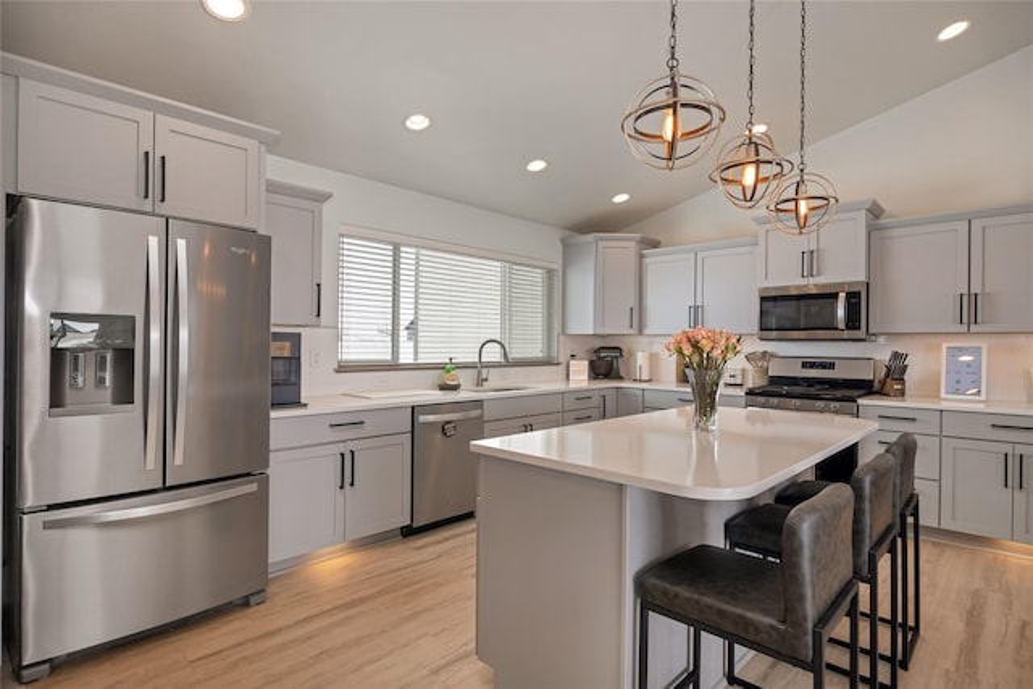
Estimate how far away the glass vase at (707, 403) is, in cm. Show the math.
Edges: (704, 368), (703, 431)
Physical size: about 26.4 cm
Apparent size = sqrt((704 - 703)^2 + (431 - 368)^2) = 63 px
Focal length: about 540 px
Distance = focal length * physical size / apparent size = 540 * 26.4 / 63 = 226.3 cm
